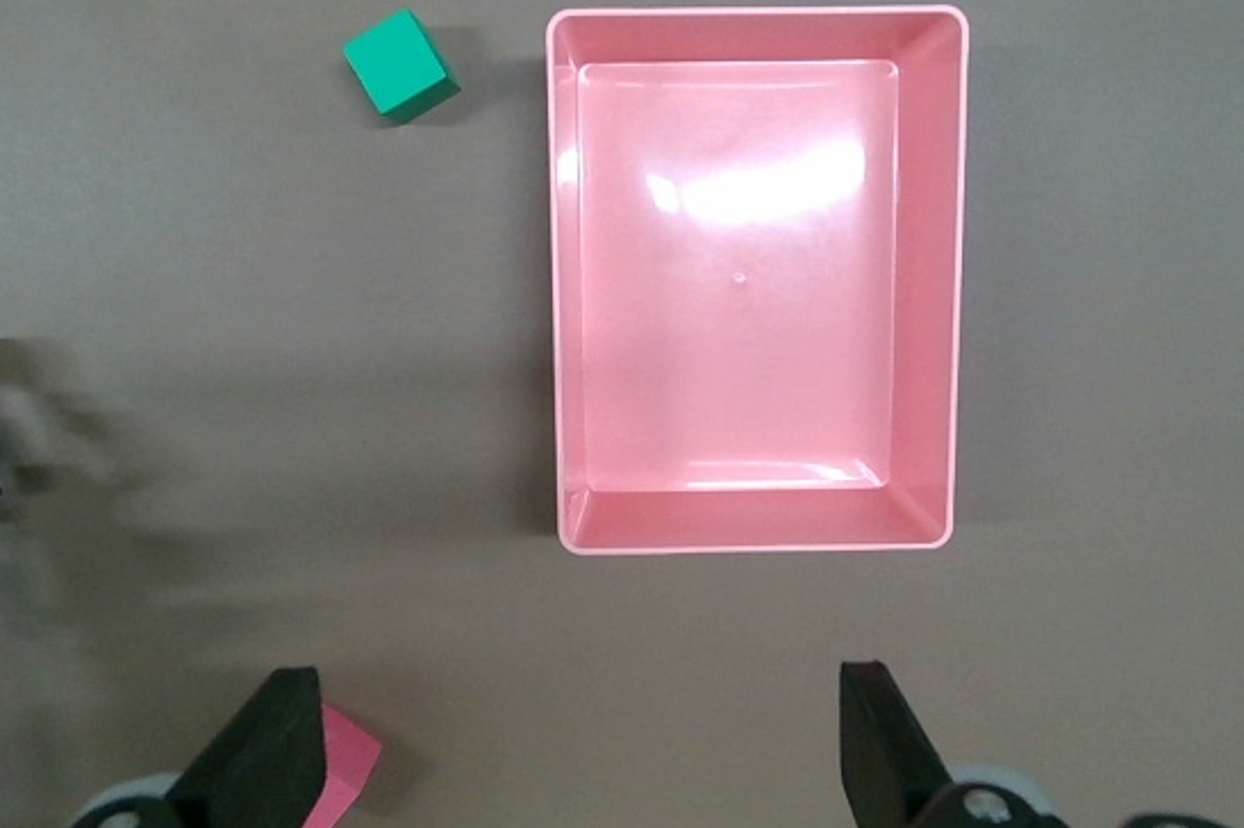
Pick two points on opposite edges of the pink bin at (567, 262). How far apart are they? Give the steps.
True size ≈ 32.5 cm
Opposite edges: (757, 10), (761, 552)
Size in pixels = √((761 − 757)² + (552 − 10)²) = 542 px
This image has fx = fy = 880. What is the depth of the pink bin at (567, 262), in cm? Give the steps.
Distance = focal length × true size ÷ size in pixels = 880 × 32.5 ÷ 542 = 52.8 cm
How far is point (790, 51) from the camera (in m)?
0.575
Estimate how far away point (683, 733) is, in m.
0.660
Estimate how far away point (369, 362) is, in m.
0.622
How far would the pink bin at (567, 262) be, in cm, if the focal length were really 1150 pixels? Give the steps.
Distance = focal length × true size ÷ size in pixels = 1150 × 32.5 ÷ 542 = 69.0 cm
